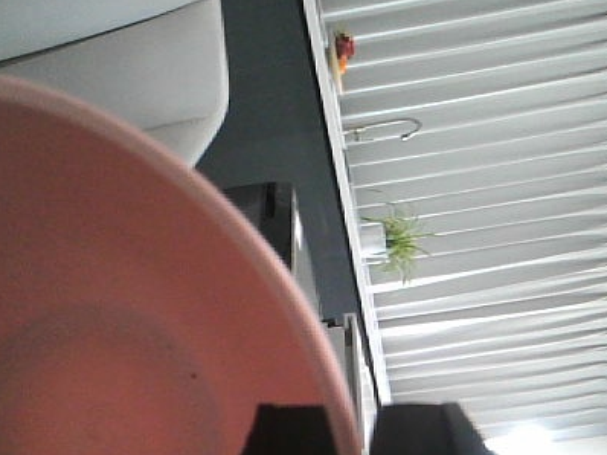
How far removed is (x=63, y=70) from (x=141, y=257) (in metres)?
0.949

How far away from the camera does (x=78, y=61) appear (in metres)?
1.038

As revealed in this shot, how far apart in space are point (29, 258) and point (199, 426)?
0.157 ft

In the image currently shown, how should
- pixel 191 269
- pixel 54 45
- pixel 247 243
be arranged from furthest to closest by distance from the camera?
pixel 54 45, pixel 191 269, pixel 247 243

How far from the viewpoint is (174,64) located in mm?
1119

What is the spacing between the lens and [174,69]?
1.122 m

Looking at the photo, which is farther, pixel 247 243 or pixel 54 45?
pixel 54 45

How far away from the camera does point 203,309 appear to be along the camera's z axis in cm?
15.0

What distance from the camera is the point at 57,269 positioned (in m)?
0.155

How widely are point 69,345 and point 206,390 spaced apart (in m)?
0.031

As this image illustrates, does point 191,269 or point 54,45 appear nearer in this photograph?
point 191,269

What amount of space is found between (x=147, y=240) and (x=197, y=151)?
1042mm

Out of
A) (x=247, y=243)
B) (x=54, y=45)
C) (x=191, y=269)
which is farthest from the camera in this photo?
(x=54, y=45)

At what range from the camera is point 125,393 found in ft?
0.522

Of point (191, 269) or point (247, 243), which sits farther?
point (191, 269)

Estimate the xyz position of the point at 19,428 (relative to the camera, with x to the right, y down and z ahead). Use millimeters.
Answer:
(-60, 43, 162)

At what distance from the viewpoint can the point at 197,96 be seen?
3.803 feet

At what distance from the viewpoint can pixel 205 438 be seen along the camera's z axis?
0.510ft

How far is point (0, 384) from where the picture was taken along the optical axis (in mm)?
162

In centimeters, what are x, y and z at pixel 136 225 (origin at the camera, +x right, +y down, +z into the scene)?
(-3.1, 0.0, 14.4)

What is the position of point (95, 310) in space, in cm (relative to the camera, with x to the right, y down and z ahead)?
(-4.3, 1.7, 15.9)

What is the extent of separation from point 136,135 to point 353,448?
0.056 m
